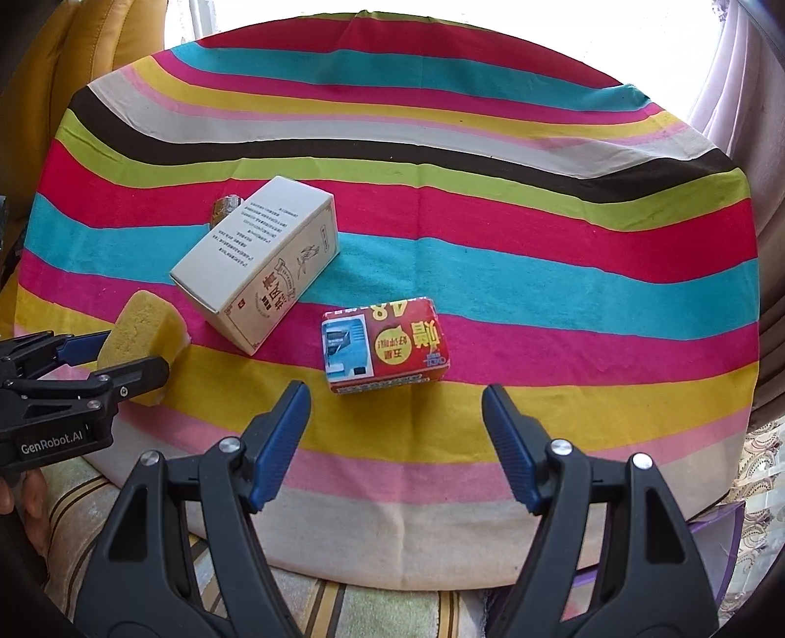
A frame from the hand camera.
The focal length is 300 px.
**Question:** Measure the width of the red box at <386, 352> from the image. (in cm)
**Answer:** Somewhere near 4.1 centimeters.

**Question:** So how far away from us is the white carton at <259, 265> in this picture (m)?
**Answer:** Looks like 0.137 meters.

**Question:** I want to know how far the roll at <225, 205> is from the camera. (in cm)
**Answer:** Maybe 19.5 centimeters.

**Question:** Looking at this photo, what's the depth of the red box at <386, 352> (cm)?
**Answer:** Roughly 14.0 centimeters from the viewpoint.

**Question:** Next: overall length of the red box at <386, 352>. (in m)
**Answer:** Probably 0.058 meters.

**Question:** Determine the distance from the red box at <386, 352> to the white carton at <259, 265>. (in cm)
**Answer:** Approximately 7.5 centimeters.

